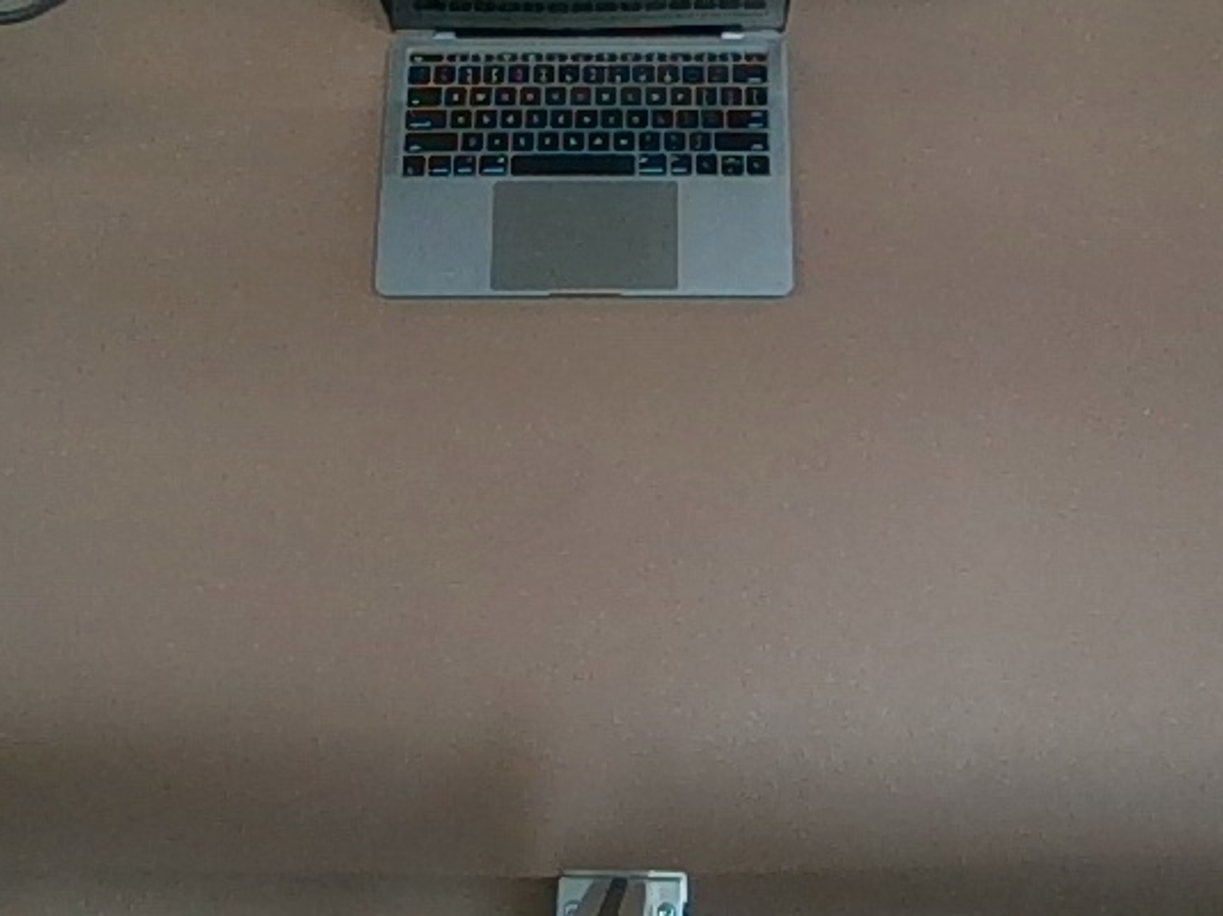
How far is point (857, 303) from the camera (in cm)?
109.1
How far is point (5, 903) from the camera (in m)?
0.961
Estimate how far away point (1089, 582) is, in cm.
102.6
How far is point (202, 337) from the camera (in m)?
1.083
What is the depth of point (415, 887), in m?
0.963
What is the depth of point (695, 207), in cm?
110.9
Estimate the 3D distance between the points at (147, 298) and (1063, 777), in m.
0.720
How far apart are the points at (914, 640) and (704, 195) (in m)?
0.348
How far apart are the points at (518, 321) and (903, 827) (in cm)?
43.2
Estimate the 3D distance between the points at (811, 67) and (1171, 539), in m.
0.431
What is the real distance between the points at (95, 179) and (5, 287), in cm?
10.1
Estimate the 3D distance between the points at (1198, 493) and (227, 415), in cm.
68.8
